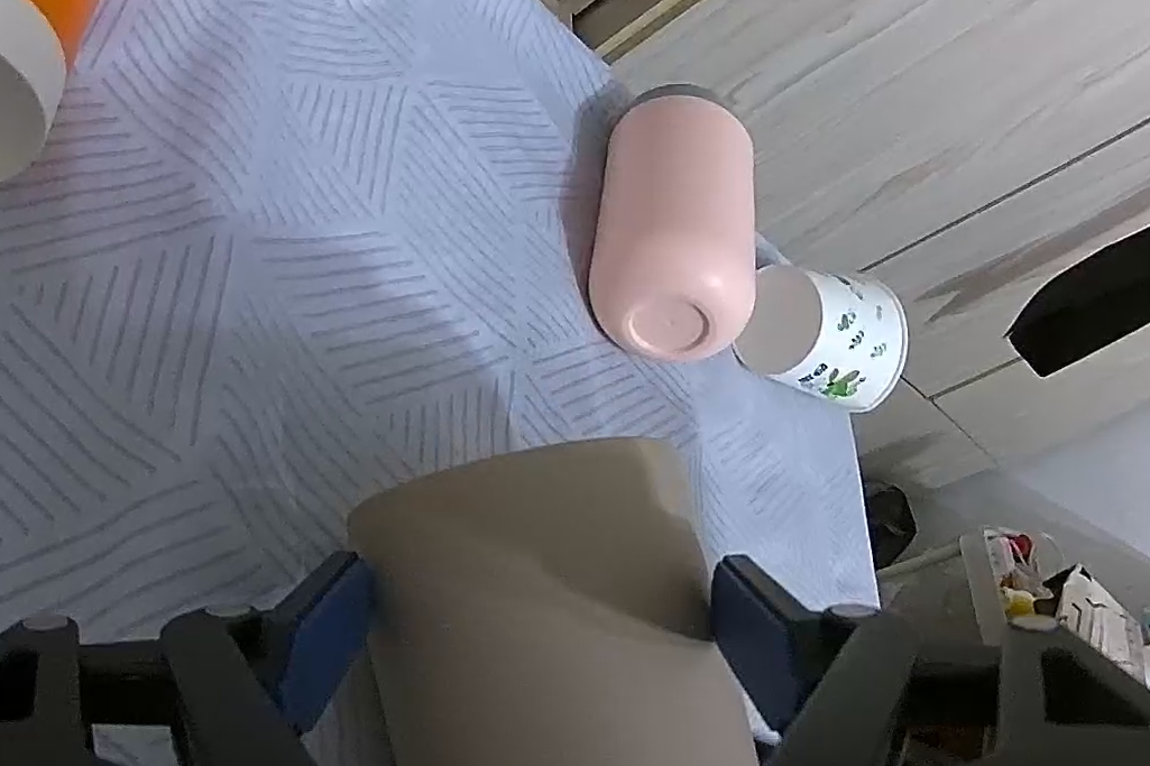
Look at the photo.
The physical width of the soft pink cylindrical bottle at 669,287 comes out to 2.3 inches.
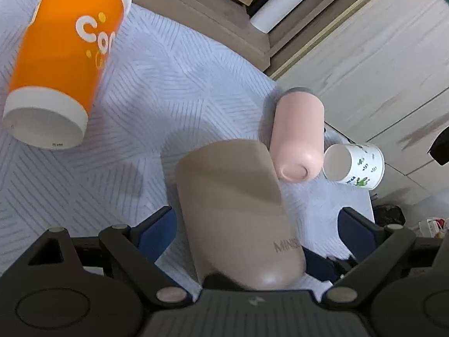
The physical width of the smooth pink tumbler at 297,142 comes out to 2.2 inches.
